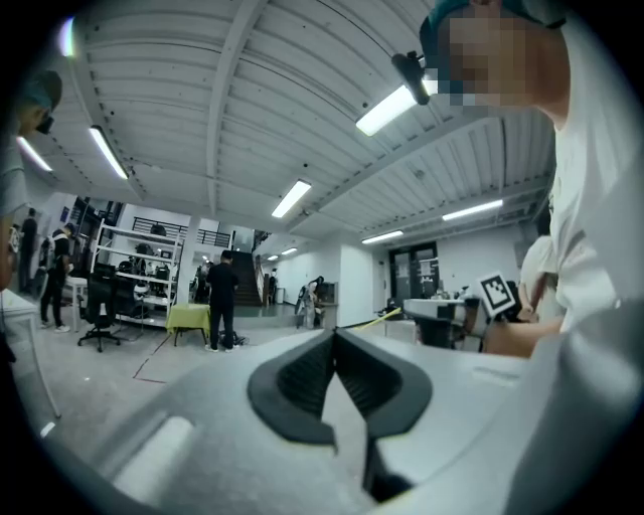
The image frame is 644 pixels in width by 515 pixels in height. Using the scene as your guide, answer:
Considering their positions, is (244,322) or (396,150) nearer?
(396,150)

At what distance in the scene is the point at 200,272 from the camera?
10.003 ft

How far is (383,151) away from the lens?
187.6 centimetres

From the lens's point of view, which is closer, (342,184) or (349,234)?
(342,184)

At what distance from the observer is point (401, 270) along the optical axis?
4.502 meters

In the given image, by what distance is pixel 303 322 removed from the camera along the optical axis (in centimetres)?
361.1

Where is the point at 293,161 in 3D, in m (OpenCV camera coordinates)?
(-0.537, -1.483, 2.112)

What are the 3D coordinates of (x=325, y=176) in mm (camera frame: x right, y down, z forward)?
(-39, -1383, 2447)

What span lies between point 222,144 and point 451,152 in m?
3.368

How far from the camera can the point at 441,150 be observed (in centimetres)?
165.6

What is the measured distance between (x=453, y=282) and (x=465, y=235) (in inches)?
53.89

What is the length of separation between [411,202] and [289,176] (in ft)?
8.427

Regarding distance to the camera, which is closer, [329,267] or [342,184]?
[342,184]

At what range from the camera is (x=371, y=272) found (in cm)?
450.6

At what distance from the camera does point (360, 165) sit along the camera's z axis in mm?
2176

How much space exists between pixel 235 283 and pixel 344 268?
8.613ft

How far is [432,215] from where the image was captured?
3127 millimetres

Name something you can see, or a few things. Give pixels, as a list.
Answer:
- spoon (378, 318)
